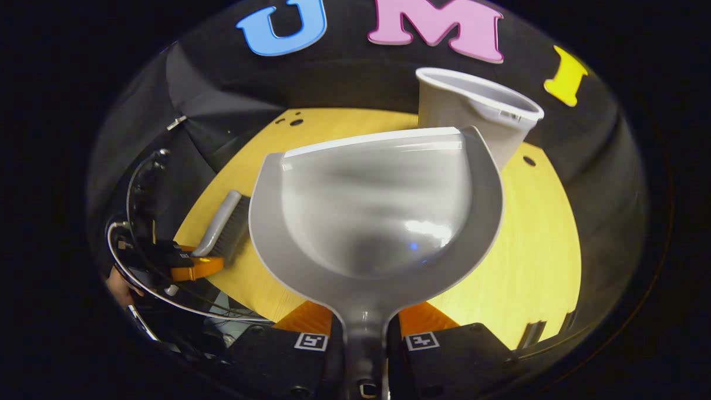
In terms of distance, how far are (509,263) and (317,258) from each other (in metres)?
0.347

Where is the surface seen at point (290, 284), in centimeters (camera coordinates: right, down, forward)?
(-4.4, 6.4, 10.9)

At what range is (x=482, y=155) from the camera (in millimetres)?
123

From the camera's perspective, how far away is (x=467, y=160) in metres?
0.140

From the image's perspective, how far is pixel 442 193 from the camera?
142 mm

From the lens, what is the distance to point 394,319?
8.6 centimetres

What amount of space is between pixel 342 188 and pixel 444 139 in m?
0.104

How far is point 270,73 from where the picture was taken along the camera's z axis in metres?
0.439

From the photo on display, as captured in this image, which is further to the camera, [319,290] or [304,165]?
[304,165]

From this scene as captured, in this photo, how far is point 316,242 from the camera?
0.155m

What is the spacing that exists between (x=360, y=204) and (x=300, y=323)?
0.368 feet

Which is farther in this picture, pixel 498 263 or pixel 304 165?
pixel 498 263

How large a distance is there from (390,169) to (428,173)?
0.109 feet

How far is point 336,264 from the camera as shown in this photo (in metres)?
0.146

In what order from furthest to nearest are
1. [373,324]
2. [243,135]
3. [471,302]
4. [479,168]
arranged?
1. [243,135]
2. [471,302]
3. [479,168]
4. [373,324]

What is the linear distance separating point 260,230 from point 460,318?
31.8 centimetres

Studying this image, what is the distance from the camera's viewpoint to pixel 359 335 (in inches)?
3.08

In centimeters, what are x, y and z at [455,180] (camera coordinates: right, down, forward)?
(8.4, -2.0, 14.1)

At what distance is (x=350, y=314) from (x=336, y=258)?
0.196 ft

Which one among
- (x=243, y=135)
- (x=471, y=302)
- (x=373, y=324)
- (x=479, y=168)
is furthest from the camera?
(x=243, y=135)

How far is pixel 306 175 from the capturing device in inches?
6.82

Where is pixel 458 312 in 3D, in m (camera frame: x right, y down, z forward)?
(0.166, 0.207, 0.217)

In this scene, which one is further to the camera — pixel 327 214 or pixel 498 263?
pixel 498 263
